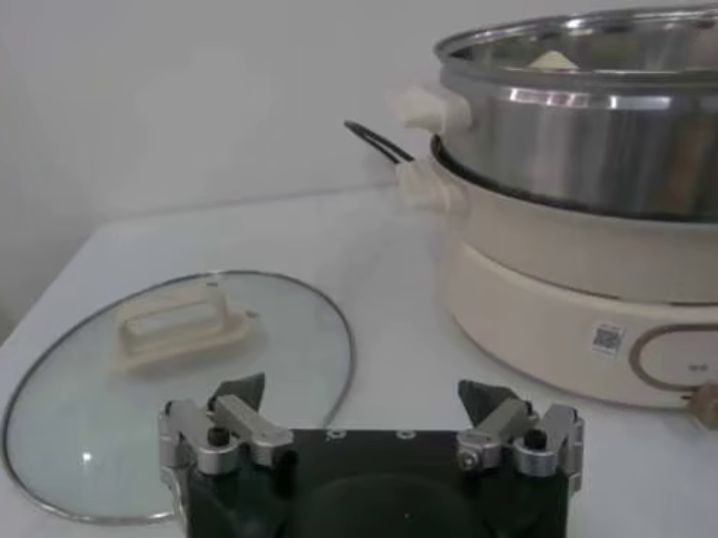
Measured from the camera, the surface at (597, 341) is 30.9cm away.
Of the surface at (695, 97) and the surface at (492, 122), the more remote from the camera is the surface at (492, 122).
The z-distance from the camera to the steamer at (629, 133) is 24.3cm.
Looking through the camera, the surface at (383, 117) is about 64.4cm away.
A string stretched from the surface at (101, 268) to the steamer at (629, 133) would measure 53.8cm.
The depth of the surface at (85, 334) is 43.3cm.
